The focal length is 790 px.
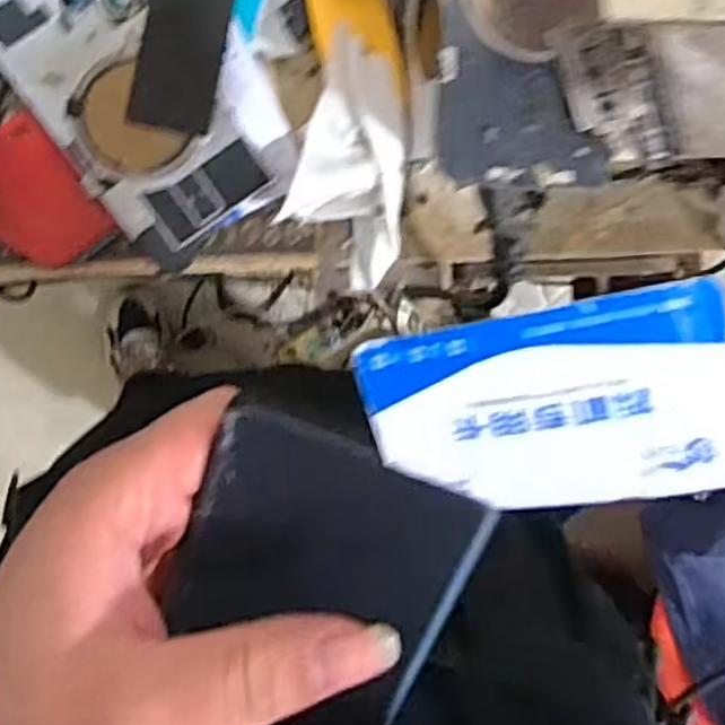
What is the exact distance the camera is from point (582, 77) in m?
0.26

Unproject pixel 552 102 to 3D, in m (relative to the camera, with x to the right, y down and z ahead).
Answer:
(0.066, -0.091, 0.263)

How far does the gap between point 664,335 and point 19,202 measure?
24.8 cm

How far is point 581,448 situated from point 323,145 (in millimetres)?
164

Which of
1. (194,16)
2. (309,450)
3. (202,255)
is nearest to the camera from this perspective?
(309,450)

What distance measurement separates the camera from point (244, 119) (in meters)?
0.31

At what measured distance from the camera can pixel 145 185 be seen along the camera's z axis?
313 millimetres

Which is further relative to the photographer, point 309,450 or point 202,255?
point 202,255

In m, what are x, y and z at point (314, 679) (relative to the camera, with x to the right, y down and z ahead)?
(-0.012, 0.071, 0.215)

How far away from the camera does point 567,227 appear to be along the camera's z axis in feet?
1.17

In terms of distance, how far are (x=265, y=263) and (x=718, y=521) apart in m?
0.88

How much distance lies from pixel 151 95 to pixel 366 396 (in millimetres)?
165

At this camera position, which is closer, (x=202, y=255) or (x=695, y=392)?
(x=695, y=392)

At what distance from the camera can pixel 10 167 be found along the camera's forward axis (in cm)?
30.5

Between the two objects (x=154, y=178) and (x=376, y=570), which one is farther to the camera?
(x=154, y=178)

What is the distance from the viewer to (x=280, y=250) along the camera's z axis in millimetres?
340

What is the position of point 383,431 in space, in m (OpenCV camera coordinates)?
(0.005, 0.014, 0.210)

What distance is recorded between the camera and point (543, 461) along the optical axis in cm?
21.0

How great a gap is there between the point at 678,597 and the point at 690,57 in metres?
0.95

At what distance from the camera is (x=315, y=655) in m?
0.21

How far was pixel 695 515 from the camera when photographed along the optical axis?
105.3cm

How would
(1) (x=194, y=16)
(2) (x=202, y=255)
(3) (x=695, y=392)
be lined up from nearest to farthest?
1. (3) (x=695, y=392)
2. (1) (x=194, y=16)
3. (2) (x=202, y=255)

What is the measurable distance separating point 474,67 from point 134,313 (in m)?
1.10
